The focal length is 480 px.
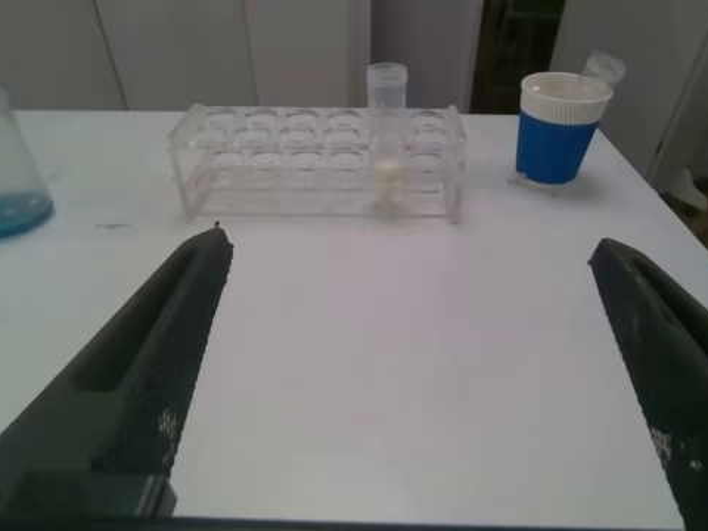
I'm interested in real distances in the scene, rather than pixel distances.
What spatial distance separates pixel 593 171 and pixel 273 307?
0.357 m

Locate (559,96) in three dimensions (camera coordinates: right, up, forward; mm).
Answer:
(191, 156, 436)

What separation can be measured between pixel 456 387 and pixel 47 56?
4.818 ft

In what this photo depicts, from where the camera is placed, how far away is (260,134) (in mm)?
408

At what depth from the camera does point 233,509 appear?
230 mm

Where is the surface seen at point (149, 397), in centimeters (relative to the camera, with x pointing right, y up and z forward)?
(-3.4, -2.2, 8.1)

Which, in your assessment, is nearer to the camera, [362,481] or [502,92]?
[362,481]

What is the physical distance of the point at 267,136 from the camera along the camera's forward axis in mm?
409

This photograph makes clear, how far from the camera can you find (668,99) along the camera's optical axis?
1.400 metres

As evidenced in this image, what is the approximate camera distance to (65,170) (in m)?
0.501

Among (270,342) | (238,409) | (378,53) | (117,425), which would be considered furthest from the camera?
(378,53)

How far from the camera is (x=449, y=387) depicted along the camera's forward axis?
0.281m

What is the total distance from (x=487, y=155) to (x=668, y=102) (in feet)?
4.133

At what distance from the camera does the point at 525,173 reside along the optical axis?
0.457 metres

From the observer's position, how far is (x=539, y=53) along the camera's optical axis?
2.514 m

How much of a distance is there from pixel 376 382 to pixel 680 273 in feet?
0.835

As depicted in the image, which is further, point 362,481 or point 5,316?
point 5,316

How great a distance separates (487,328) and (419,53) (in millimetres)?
1047

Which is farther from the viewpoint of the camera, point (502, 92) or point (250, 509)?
point (502, 92)

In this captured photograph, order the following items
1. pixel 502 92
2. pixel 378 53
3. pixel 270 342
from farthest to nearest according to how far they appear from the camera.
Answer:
pixel 502 92, pixel 378 53, pixel 270 342

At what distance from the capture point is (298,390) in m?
0.282

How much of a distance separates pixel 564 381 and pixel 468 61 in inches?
41.75

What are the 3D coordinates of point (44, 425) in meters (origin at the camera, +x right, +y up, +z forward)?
(-0.045, -0.023, 0.070)
